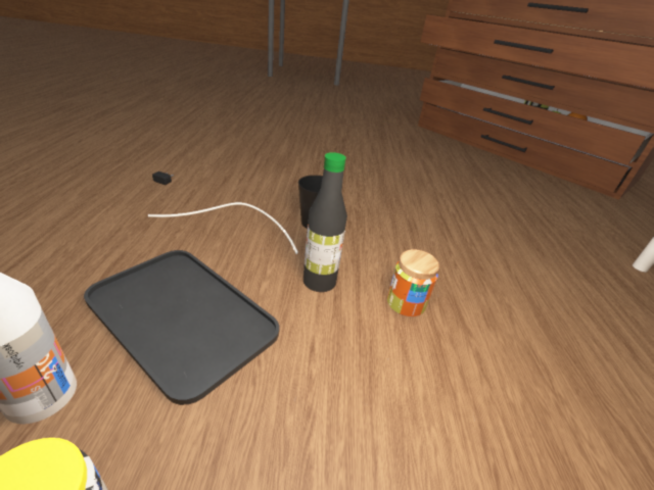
[request] Please report the distance between the lens and the jar at x=413, y=283. Roughly is fine.
[reply] 54 cm.
[request] Between pixel x=324, y=258 and pixel x=195, y=476, which is further from where the shot was taken?
[reply] I'd go with pixel x=324, y=258.
[request] Pixel x=213, y=190 and the tray at x=182, y=324: which of them is farther from the lens?
[reply] The farther one is pixel x=213, y=190.
[request] What is the distance between pixel x=195, y=476 and the jar at x=413, y=283, measured point to point? Roughly is fine.
[reply] That's roughly 36 cm.
[request] how far past pixel x=63, y=442 is the bottle at x=326, y=228, depth-wise
Roughly is fine.
[reply] The gap is 26 cm.
[request] Report the depth value at pixel x=290, y=133. Roughly is fine.
[reply] Somewhere near 127 cm.
[request] Any idea how far the tray at x=182, y=324 is from pixel x=213, y=190? Roughly is fine.
[reply] My estimate is 43 cm.
[request] Which is more close to camera, pixel x=84, y=294 or pixel x=489, y=150?
[reply] Pixel x=84, y=294 is closest.
